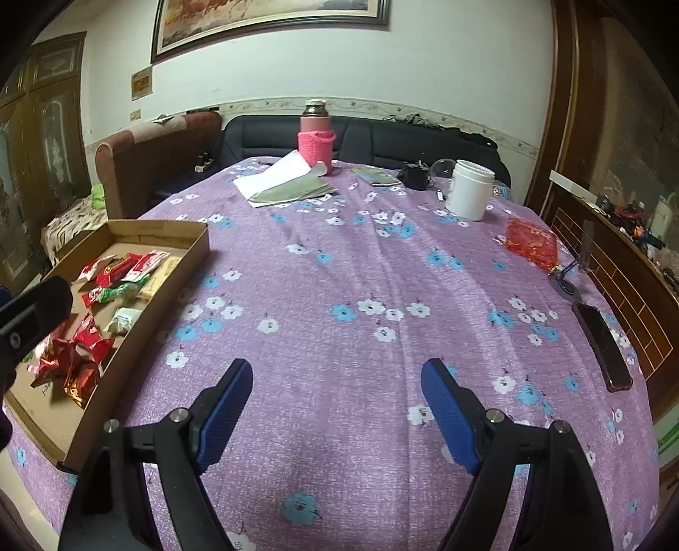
In this photo, of the point at (479, 149) and the point at (293, 379), the more distant one is the point at (479, 149).
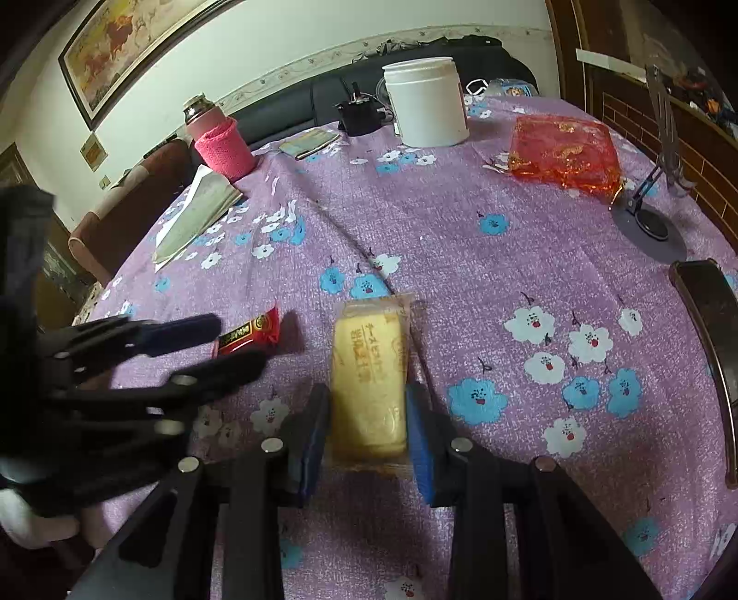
In this photo, of the point at (122, 286) and the point at (526, 192), the more distant one is the point at (122, 286).
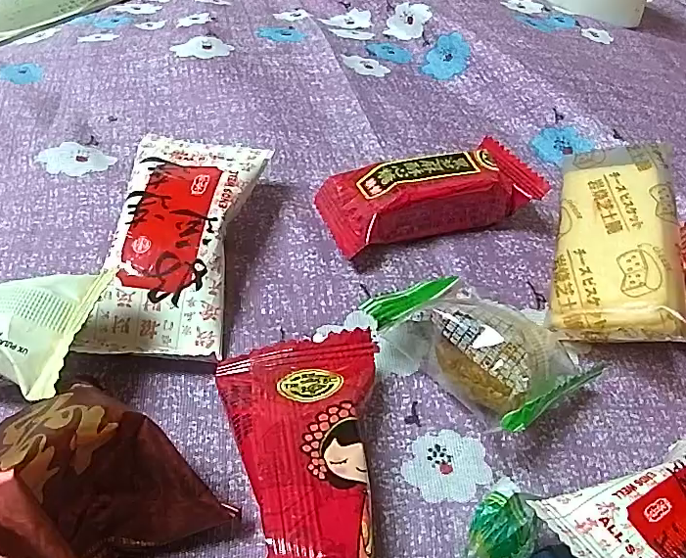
In this photo, of the point at (109, 332) and the point at (532, 149), the more distant one is the point at (532, 149).
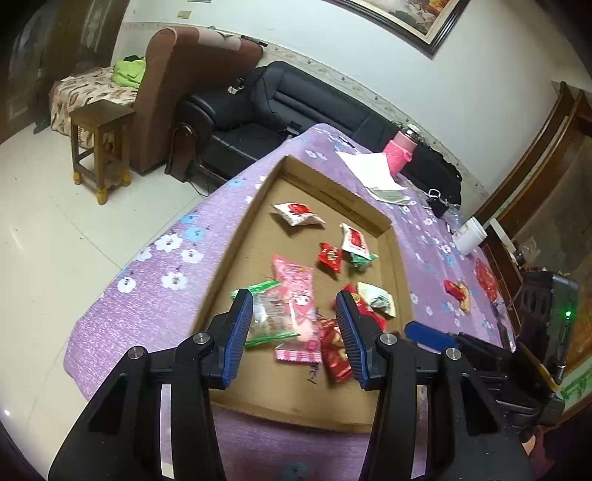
In this photo, of the point at (467, 154) and the point at (370, 411), the more distant one is the point at (467, 154).
